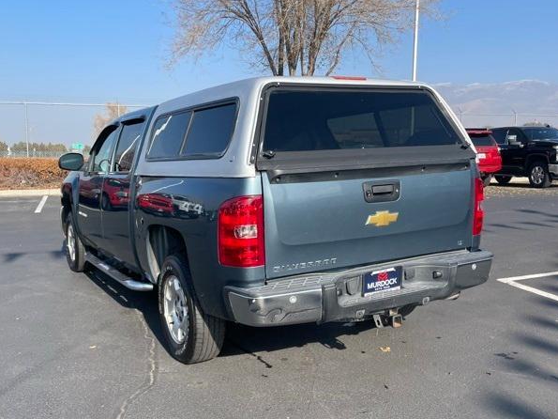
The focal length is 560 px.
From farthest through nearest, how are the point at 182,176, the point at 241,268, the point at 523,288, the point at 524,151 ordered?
the point at 524,151
the point at 523,288
the point at 182,176
the point at 241,268

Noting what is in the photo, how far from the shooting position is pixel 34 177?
1878 centimetres

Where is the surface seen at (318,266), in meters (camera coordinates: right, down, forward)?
(0.25, 0.37, 3.59)

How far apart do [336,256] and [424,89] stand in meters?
1.69

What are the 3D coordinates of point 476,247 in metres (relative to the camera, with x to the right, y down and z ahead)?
(1.54, 0.29, 4.29)

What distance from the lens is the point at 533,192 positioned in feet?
54.8

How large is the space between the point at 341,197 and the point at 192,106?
60.0 inches

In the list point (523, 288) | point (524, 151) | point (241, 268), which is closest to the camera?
point (241, 268)

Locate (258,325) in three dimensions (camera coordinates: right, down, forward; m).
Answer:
(-0.12, 0.70, 3.36)

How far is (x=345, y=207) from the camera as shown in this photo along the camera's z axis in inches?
142

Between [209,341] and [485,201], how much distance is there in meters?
12.4

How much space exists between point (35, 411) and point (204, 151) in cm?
199

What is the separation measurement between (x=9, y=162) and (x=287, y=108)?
57.8ft

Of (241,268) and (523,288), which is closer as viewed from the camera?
(241,268)

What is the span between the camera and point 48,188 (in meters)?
18.1

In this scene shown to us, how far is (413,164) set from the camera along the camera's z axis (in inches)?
151

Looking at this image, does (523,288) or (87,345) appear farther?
(523,288)

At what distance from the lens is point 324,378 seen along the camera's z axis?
3.85 m

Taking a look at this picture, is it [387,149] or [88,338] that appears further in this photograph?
[88,338]

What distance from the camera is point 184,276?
390 centimetres

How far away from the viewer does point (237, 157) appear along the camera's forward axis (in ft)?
11.3

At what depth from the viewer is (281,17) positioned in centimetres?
1576

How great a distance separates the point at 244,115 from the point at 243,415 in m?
1.86
